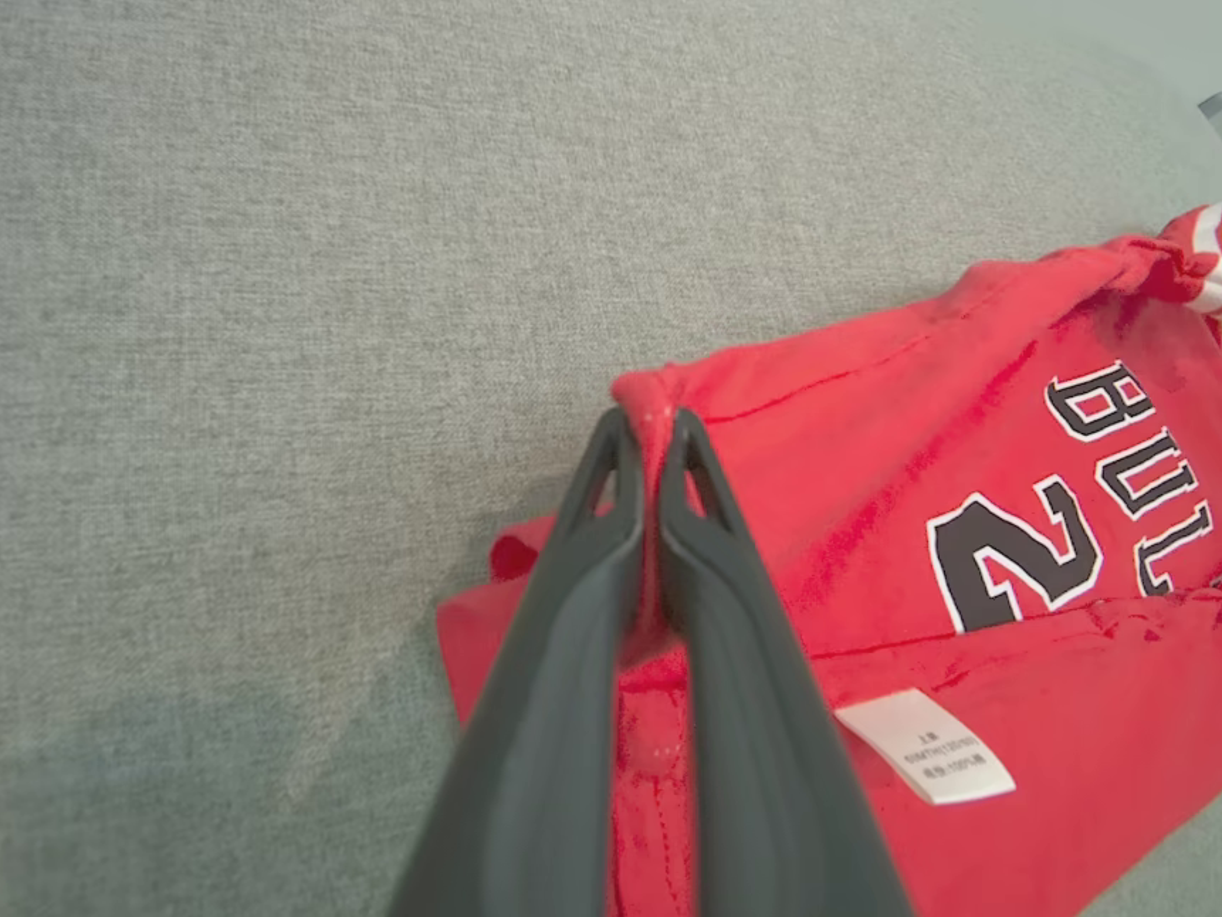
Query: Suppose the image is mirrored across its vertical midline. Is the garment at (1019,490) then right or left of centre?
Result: left
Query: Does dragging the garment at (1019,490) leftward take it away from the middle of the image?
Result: no
